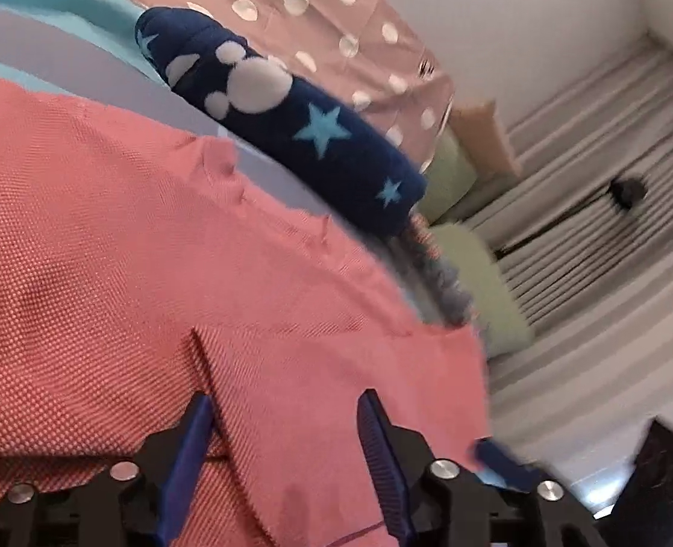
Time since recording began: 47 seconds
<question>Nearer to camera: the spot at pixel (175, 103), or the spot at pixel (150, 500)? Reply in plain English.</question>
<answer>That's the spot at pixel (150, 500).</answer>
<question>Determine the additional camera distance of the spot at pixel (157, 7) over the coral-pink knit shirt near (50, 306). Reply in plain English.</question>
<answer>About 19.8 centimeters further away.</answer>
<question>how far away is the navy star-pattern roll near (291, 119) from the camera in this shot
Reply in plain English.</question>
<answer>It's roughly 33.4 centimeters from the lens.</answer>
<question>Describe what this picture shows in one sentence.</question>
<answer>Dark gripper fingers are in front of a coral-pink knit garment, with a navy star-patterned roll, a polka-dot fabric item and pale curtains behind it.</answer>
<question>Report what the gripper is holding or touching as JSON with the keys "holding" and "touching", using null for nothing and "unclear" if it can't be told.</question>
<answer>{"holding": null, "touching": "unclear"}</answer>
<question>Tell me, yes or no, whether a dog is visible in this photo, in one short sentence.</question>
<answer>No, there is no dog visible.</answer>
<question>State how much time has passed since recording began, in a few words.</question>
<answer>47 seconds</answer>
